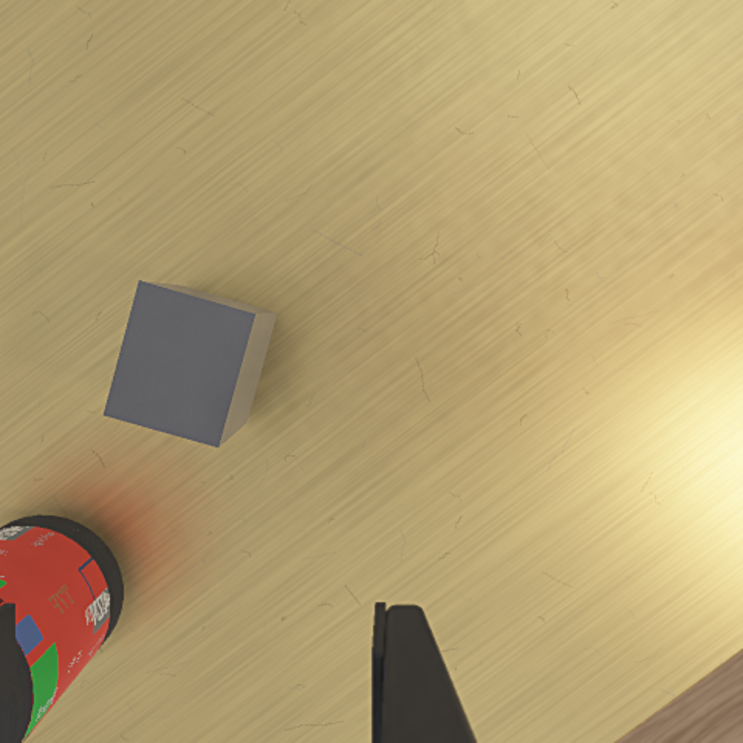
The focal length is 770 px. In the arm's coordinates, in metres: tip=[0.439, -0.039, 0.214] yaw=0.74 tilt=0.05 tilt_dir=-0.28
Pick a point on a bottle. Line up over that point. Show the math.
Bottle: pixel (50, 601)
Where the gripper would land: (293, 460)
Error right in the picture ≈ -0.067 m
Error up in the picture ≈ -0.032 m
Picture right, in the arm's axes = (cos(yaw), sin(yaw)) = (cos(0.74), sin(0.74)) = (0.738, 0.674)
Picture up, in the arm's axes = (-sin(yaw), cos(yaw)) = (-0.674, 0.738)
Move = error right × picture right + error up × picture up = -0.067 × (0.738, 0.674) + (-0.032) × (-0.674, 0.738) = (-0.028, -0.069) m
Target = tip + move = (0.439, -0.039) + (-0.028, -0.069) = (0.411, -0.108) m
Distance to move = √((-0.028)² + (-0.069)²) = 0.074 m
Already lined up (within 0.02 m)? 0.074 ≥ 0.02, so no
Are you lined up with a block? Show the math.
Block: pixel (189, 362)
Where the gripper would land: (293, 460)
Error right in the picture ≈ -0.024 m
Error up in the picture ≈ 0.039 m
Picture right, in the arm's axes = (cos(yaw), sin(yaw)) = (cos(0.74), sin(0.74)) = (0.738, 0.674)
Picture up, in the arm's axes = (-sin(yaw), cos(yaw)) = (-0.674, 0.738)
Move = error right × picture right + error up × picture up = -0.024 × (0.738, 0.674) + 0.039 × (-0.674, 0.738) = (-0.044, 0.013) m
Target = tip + move = (0.439, -0.039) + (-0.044, 0.013) = (0.395, -0.026) m
Distance to move = √((-0.044)² + 0.013²) = 0.046 m
Lined up (within 0.02 m)? 0.046 ≥ 0.02, so no
